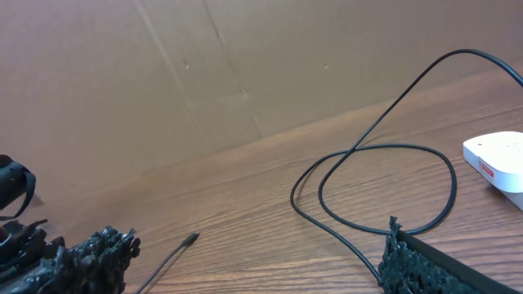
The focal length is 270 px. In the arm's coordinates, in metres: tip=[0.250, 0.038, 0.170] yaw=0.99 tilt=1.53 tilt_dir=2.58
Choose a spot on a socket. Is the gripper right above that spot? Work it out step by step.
Socket: at (498, 159)
Going straight down, the gripper lands: below the picture
Gap right in the picture: about 0.198 m
Gap up in the picture: about 0.158 m
Picture right, in the arm's axes = (cos(yaw), sin(yaw)) = (cos(0.99), sin(0.99)) = (0.549, 0.836)
Picture up, in the arm's axes = (-sin(yaw), cos(yaw)) = (-0.836, 0.549)
Move = gap right * picture right + gap up * picture up = 0.198 * (0.549, 0.836) + 0.158 * (-0.836, 0.549) = (-0.023, 0.252) m
Target = tip + move = (0.250, 0.038) + (-0.023, 0.252) = (0.227, 0.290) m
Length of the move = sqrt((-0.023)^2 + 0.252^2) = 0.253 m
Lined up (within 0.02 m)? 0.253 >= 0.02, so no
